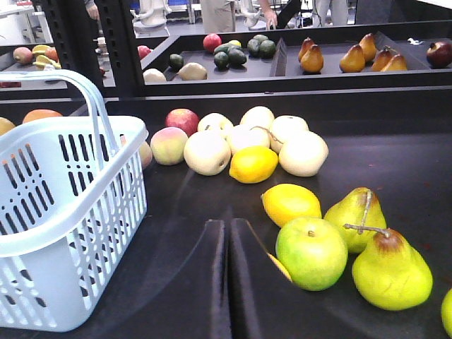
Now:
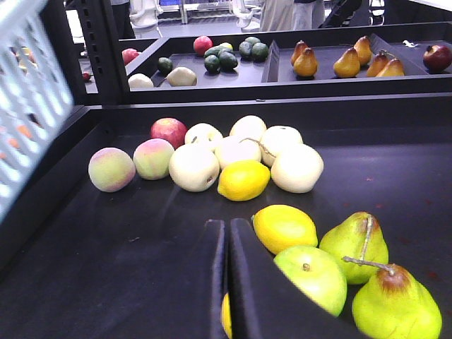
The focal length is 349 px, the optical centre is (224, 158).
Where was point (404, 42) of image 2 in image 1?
[409, 40]
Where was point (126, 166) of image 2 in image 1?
[144, 152]
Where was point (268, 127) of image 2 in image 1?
[276, 117]
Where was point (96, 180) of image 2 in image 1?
hidden
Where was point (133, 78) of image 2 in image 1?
[147, 73]
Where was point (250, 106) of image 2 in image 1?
[259, 98]
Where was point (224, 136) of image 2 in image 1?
[234, 125]
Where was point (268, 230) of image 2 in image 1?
[275, 206]
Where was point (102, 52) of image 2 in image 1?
[120, 47]
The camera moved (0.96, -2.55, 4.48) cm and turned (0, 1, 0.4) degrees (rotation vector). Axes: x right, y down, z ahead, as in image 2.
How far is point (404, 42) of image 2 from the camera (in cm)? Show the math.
Same point in image 1: (409, 40)
Lens distortion: small
With the camera's turn undone = (409, 40) rotated by (0, -1, -0.4) degrees = (400, 40)
Shift in x = 400 − 404 = -4 px, too small to triangulate
Depth by eye ≈ 142.4 cm
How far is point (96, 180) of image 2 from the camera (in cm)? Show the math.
Same point in image 1: hidden, so can't triangulate
Depth by eye ≈ 60.3 cm
